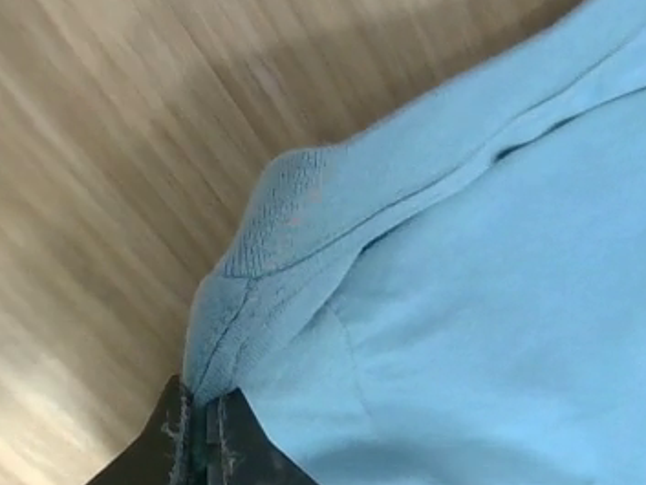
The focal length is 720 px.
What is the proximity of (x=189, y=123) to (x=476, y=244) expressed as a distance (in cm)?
8.7

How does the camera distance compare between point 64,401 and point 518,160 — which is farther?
point 518,160

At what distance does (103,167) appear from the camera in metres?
0.166

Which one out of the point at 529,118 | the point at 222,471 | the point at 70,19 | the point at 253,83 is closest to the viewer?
the point at 222,471

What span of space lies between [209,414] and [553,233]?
13.2cm

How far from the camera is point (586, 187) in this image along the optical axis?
219mm

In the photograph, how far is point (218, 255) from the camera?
18.6 cm

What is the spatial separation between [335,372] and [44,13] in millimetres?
115

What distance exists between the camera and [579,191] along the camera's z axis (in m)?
0.218

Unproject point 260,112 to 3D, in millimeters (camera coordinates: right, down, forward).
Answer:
(-16, -31, 179)

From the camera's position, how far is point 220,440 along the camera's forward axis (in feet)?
0.349

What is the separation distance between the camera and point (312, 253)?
17.2 centimetres

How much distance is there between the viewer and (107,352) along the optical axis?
0.182 m

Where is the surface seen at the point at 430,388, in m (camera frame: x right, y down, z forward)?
(0.031, 0.043, 0.214)

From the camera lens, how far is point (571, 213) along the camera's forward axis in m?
0.219

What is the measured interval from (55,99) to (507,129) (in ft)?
0.372

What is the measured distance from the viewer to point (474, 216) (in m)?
0.204

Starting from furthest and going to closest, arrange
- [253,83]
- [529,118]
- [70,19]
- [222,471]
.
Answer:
1. [529,118]
2. [253,83]
3. [70,19]
4. [222,471]

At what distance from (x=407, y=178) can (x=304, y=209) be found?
3.1 cm

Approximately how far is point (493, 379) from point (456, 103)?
0.291 ft

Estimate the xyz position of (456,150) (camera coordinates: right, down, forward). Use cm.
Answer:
(3.3, -2.2, 18.9)

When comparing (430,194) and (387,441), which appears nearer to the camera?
(430,194)
